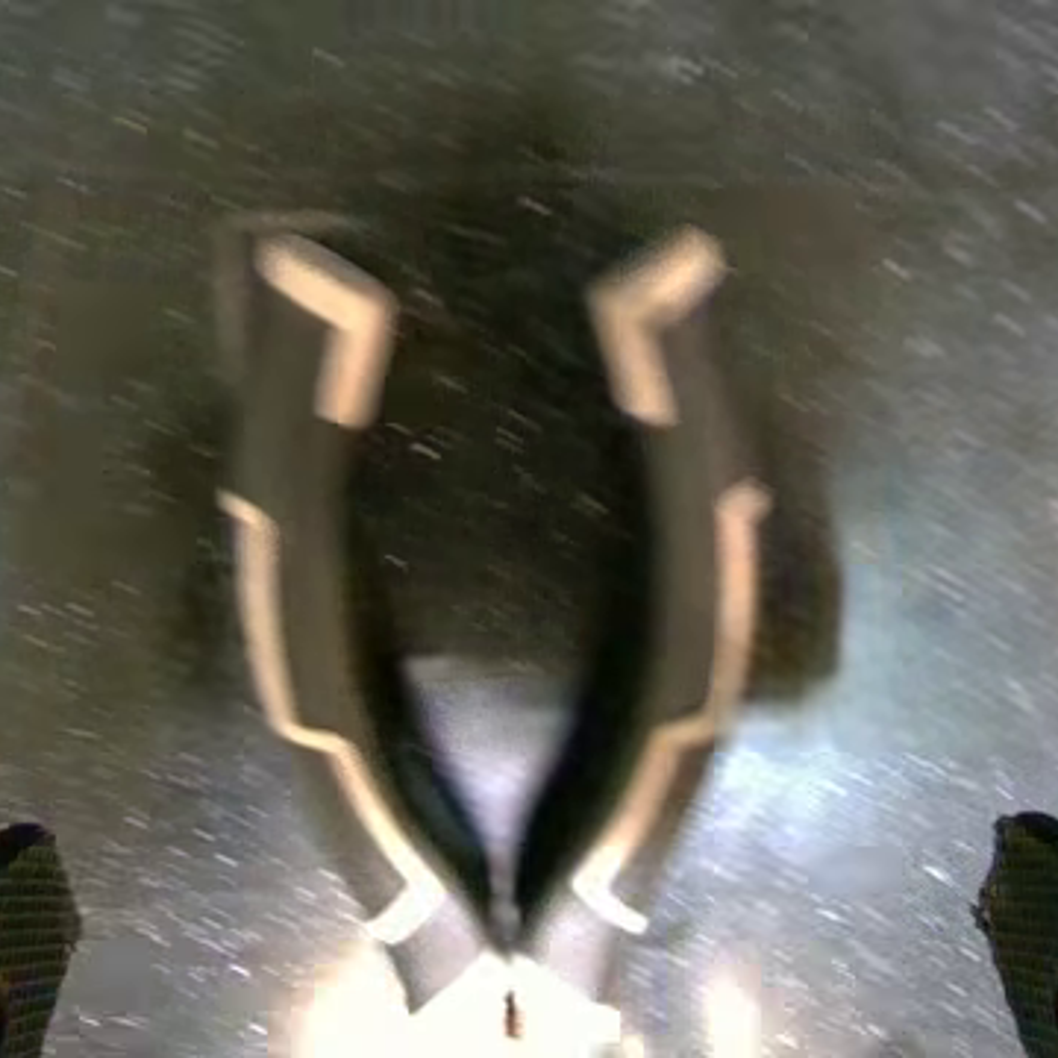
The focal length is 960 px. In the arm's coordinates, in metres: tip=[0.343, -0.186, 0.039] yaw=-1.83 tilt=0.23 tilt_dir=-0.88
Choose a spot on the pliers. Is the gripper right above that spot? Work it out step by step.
Pliers: at (462, 921)
Where the gripper would land: (492, 751)
Offset right in the image ≈ -0.005 m
Offset up in the image ≈ -0.014 m
Image right, in the arm's axes = (cos(yaw), sin(yaw)) = (cos(-1.83), sin(-1.83)) = (-0.256, -0.967)
Image up, in the arm's axes = (-sin(yaw), cos(yaw)) = (0.967, -0.256)
Move = offset right × image right + offset up × image up = -0.005 × (-0.256, -0.967) + (-0.014) × (0.967, -0.256) = (-0.012, 0.008) m
Goal = tip + move = (0.343, -0.186) + (-0.012, 0.008) = (0.331, -0.178) m
Distance to move = √((-0.012)² + 0.008²) = 0.014 m
Lined up (within 0.02 m)? 0.014 < 0.02, so yes
